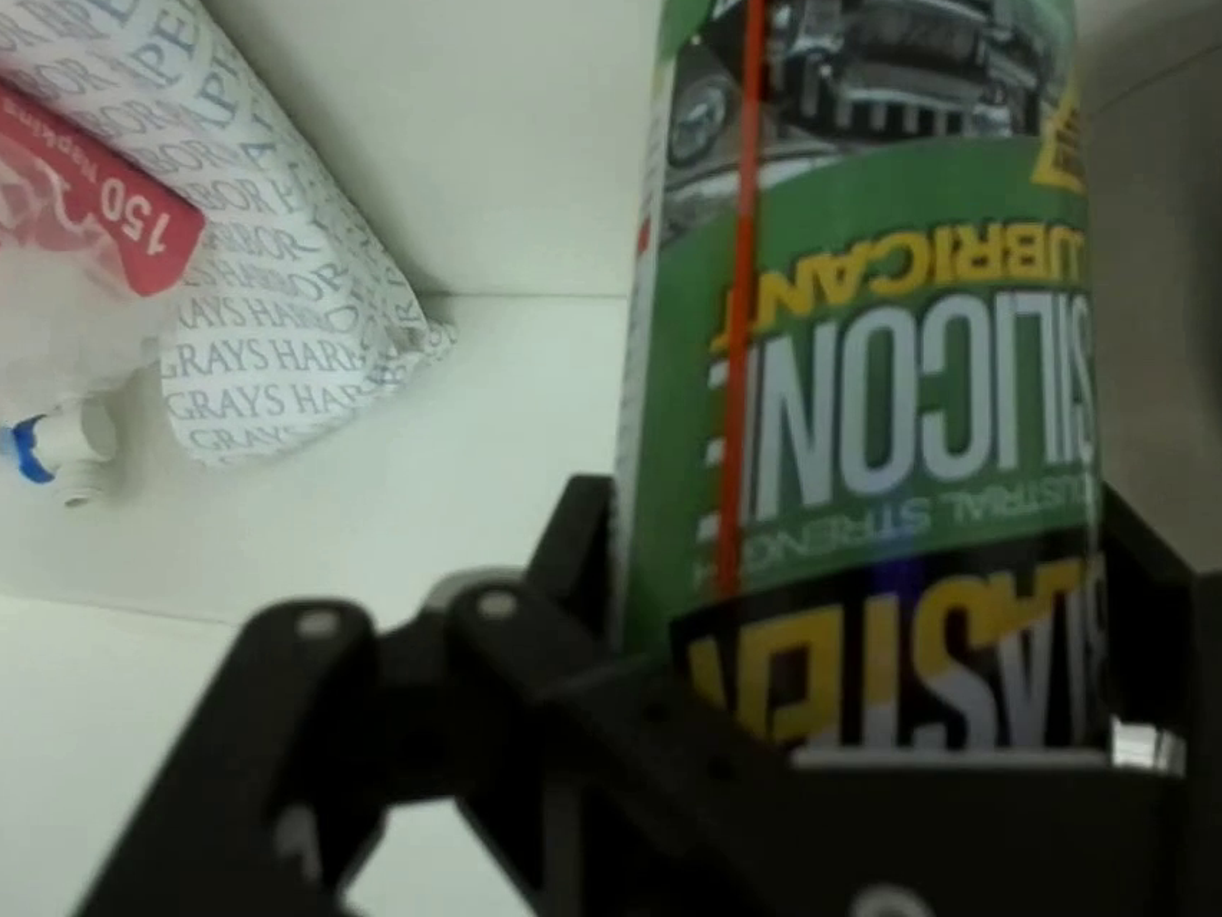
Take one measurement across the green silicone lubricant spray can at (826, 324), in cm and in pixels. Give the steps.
True span ≈ 5.8 cm
Edge pixels: (628, 324), (1090, 324)
Span in pixels = 1090 − 628 = 462 px
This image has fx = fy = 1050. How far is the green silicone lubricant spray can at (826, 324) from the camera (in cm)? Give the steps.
Distance = focal length × true span / span in pixels = 1050 × 5.8 / 462 = 13.2 cm
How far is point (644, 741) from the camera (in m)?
0.09
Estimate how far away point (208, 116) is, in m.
0.27
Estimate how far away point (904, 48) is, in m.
0.13
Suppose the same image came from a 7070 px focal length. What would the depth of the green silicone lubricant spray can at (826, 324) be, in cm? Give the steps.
Distance = focal length × true span / span in pixels = 7070 × 5.8 / 462 = 88.8 cm
